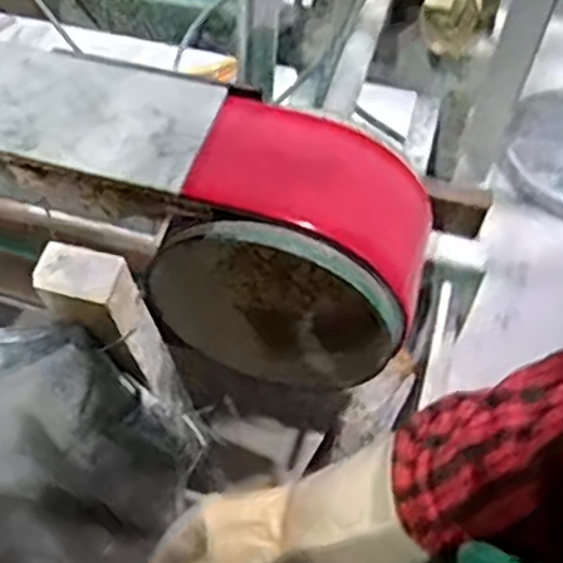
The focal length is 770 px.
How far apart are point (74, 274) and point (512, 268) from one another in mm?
1071

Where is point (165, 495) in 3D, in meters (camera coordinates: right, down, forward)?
(-0.155, 0.282, 1.010)

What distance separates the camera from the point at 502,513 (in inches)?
14.94

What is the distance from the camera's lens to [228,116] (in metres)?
0.754

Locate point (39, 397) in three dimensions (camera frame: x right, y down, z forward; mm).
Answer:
(-266, 128, 826)

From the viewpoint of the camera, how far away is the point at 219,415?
4.554 ft

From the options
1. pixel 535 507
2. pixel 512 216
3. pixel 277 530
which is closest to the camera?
pixel 535 507

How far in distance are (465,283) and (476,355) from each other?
53.4 cm

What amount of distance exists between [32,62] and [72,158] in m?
0.162

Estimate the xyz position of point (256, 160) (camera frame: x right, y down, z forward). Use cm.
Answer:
(-2.5, -11.6, 74.1)

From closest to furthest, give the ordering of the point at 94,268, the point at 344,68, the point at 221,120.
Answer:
the point at 94,268 → the point at 221,120 → the point at 344,68

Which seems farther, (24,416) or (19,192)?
(24,416)

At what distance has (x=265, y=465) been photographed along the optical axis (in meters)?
1.390

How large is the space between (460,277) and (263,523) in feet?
1.931

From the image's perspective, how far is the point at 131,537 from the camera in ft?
3.545

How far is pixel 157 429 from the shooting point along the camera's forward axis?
0.847 meters

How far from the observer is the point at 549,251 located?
169.9 cm

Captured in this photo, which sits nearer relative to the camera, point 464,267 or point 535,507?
point 535,507

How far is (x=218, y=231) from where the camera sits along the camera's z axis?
2.330ft

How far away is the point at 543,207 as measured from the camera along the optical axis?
166.2 centimetres

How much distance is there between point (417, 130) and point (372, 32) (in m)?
0.301

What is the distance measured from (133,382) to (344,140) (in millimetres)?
326

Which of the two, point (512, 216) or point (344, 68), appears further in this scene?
point (512, 216)
